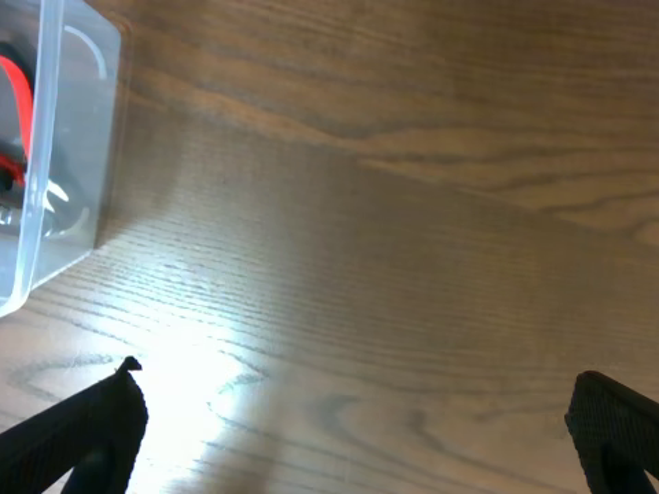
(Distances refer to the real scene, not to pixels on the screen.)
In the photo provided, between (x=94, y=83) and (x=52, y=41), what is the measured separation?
96mm

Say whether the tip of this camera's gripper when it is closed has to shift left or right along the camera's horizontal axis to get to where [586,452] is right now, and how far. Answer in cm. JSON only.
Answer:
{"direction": "right", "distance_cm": 4.7}

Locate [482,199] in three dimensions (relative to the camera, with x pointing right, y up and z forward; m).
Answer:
(0.115, 0.035, 0.328)

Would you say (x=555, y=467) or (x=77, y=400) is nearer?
(x=77, y=400)

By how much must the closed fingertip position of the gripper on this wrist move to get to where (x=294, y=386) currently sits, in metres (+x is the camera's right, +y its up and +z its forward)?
(-0.032, -0.076, 0.262)

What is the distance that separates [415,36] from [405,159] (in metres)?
0.085

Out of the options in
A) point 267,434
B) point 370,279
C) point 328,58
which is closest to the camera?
point 328,58

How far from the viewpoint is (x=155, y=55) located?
12.08 inches

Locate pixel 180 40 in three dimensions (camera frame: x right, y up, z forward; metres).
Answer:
(-0.100, 0.140, 0.305)

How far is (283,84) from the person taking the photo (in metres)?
0.311

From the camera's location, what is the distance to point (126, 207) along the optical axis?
32.8cm

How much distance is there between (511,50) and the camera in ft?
1.005

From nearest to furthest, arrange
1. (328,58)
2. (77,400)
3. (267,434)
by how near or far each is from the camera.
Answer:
(77,400), (328,58), (267,434)

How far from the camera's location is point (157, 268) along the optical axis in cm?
33.7

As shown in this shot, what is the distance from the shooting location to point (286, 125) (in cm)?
31.7

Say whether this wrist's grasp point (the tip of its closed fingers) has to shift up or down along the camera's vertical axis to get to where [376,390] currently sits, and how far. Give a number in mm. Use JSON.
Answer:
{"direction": "down", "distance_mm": 81}

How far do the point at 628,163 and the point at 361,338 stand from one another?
242 mm

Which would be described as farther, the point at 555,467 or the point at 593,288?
the point at 555,467

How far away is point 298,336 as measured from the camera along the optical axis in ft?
1.143

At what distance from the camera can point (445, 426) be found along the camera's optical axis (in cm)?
36.5

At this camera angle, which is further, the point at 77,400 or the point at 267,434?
the point at 267,434

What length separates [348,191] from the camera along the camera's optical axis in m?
0.326

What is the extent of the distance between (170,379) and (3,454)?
311mm

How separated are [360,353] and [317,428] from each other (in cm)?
7.4

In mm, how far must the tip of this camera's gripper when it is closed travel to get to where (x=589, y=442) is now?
48

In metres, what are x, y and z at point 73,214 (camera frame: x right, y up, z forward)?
(-0.181, 0.023, 0.324)

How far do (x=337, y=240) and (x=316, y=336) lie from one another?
7.8 centimetres
